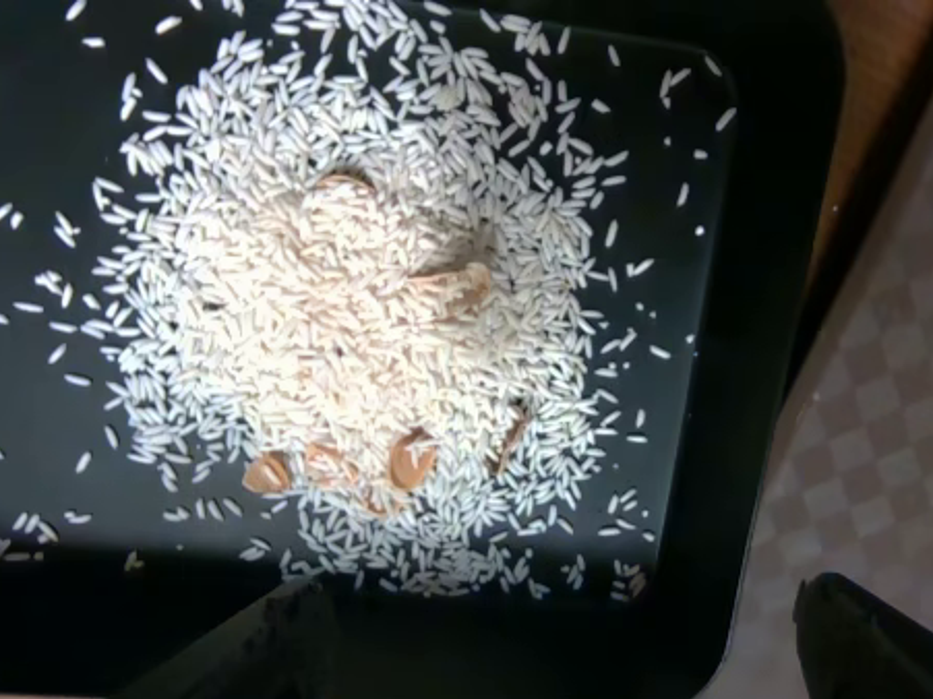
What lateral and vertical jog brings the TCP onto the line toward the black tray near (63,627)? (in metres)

left: 0.134, down: 0.069

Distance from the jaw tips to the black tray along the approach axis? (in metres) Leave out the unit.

0.060

